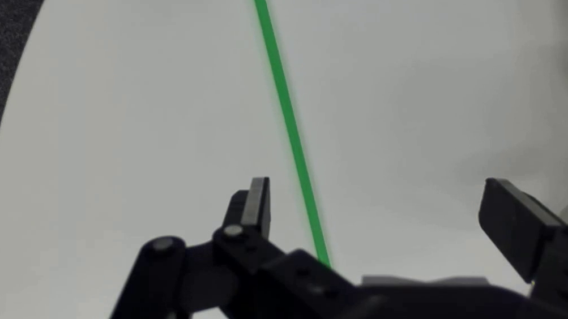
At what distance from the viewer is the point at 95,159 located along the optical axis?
299 mm

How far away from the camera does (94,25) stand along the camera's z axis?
28.1cm

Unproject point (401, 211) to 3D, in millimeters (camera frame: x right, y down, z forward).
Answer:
(86, 38, 283)

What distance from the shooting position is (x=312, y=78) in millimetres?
273

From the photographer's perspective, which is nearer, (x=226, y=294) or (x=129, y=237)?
(x=226, y=294)

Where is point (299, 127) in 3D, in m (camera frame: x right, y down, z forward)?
(0.011, -0.023, 0.280)

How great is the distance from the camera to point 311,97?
0.275 meters

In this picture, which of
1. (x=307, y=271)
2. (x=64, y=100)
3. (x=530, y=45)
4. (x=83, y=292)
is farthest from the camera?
(x=83, y=292)

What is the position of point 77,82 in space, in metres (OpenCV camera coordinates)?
(-0.152, -0.057, 0.290)

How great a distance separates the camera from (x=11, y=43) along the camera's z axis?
1.045 metres

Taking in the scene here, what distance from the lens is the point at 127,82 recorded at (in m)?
0.286

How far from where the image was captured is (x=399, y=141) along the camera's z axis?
0.275 meters

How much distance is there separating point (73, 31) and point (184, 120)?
4.01 inches

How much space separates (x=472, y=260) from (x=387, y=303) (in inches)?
9.41

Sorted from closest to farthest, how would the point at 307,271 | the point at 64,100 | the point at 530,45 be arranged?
the point at 307,271
the point at 530,45
the point at 64,100

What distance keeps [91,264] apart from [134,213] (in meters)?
0.057

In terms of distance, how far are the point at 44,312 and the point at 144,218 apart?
120 millimetres

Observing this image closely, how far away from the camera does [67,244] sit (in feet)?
1.032

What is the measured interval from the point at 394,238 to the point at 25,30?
3.743 ft

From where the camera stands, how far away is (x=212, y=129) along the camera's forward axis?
0.286 m

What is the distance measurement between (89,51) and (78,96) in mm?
34

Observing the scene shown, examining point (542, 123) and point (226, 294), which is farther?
point (542, 123)

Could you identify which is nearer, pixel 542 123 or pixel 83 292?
pixel 542 123
